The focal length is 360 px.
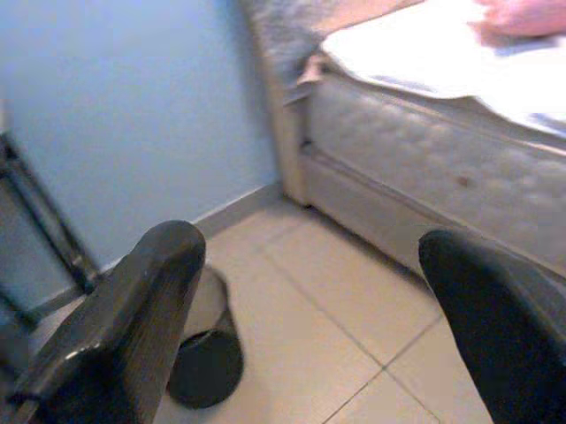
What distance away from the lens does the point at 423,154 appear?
78.4 cm

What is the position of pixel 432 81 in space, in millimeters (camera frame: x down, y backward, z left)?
(-262, -712, -285)

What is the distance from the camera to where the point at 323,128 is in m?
1.038

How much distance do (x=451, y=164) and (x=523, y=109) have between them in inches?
6.68

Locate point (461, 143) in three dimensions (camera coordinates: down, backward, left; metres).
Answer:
(-0.137, -0.700, -0.336)

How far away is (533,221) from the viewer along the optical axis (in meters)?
0.644

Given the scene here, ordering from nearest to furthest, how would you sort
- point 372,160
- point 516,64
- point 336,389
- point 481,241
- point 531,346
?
point 531,346 < point 481,241 < point 516,64 < point 336,389 < point 372,160

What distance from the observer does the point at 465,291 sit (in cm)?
8.2

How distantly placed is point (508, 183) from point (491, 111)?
0.437 feet

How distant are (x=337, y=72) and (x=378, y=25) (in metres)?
0.183

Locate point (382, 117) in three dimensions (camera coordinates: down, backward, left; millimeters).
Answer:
(-222, -834, -219)

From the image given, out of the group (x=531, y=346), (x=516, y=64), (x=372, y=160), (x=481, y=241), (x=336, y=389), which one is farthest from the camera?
(x=372, y=160)

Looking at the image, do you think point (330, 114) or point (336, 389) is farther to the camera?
point (330, 114)

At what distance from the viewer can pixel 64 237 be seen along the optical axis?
2.627 feet

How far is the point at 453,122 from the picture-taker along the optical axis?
0.695 meters

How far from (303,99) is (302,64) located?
0.101 meters

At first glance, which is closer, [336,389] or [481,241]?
[481,241]

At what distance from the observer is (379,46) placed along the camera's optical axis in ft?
2.720

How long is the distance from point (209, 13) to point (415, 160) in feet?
2.172

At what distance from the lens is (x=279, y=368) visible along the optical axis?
87.4 centimetres

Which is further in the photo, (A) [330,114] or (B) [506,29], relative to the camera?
(A) [330,114]

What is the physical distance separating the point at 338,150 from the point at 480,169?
0.414 metres

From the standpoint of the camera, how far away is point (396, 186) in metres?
0.894
